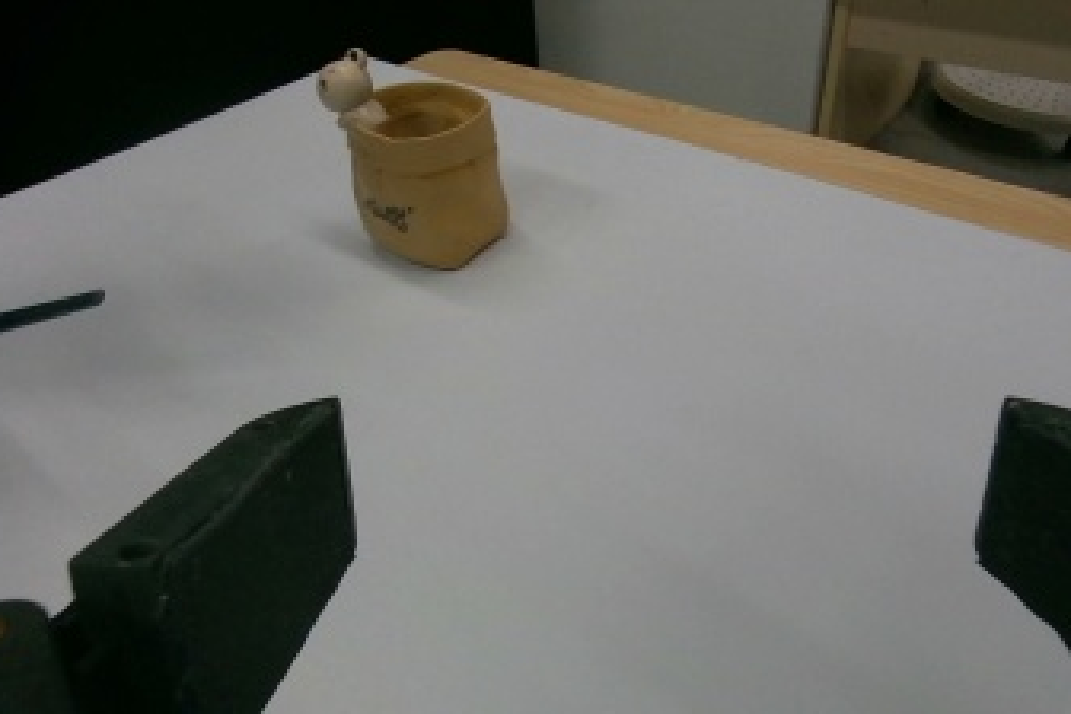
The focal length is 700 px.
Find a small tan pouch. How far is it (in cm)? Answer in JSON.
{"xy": [431, 199], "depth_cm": 34.9}
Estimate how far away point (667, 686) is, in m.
0.209
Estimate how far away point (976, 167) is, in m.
1.613
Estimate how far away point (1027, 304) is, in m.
0.328
